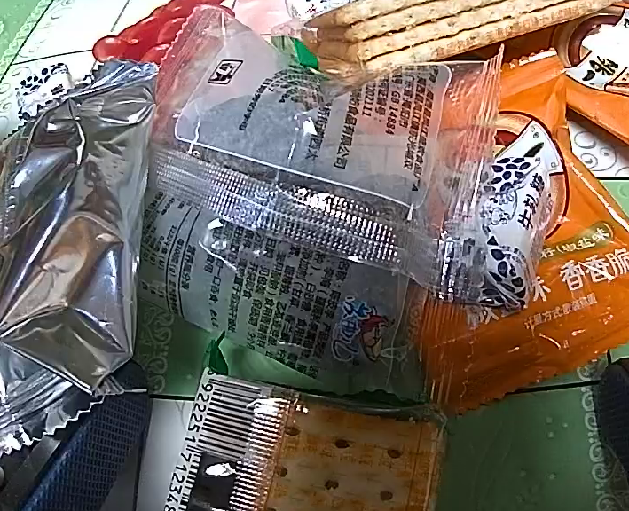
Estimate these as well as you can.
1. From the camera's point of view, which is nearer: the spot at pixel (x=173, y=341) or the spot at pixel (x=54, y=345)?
the spot at pixel (x=54, y=345)
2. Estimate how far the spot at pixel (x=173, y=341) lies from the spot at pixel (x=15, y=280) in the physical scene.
4 cm
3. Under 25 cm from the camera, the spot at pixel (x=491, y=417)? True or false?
true
